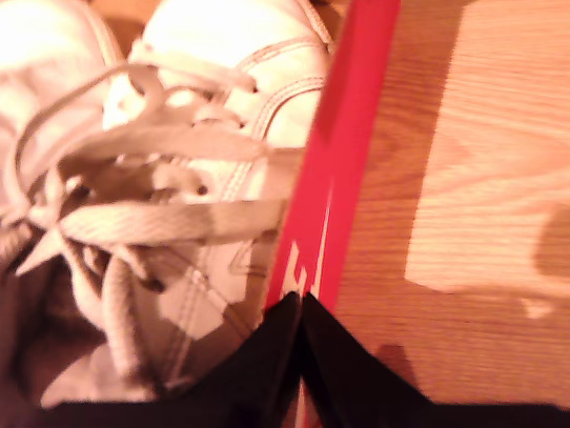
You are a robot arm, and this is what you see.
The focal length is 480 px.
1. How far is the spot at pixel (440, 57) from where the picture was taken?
about 0.218 m
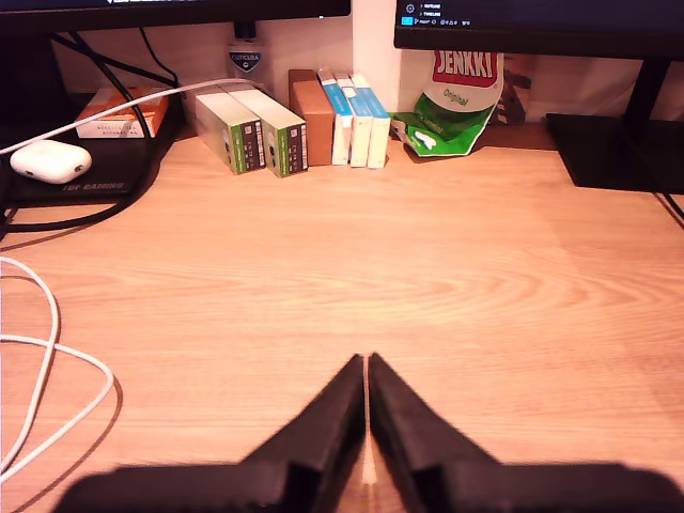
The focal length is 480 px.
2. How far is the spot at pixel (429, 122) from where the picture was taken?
about 0.558 m
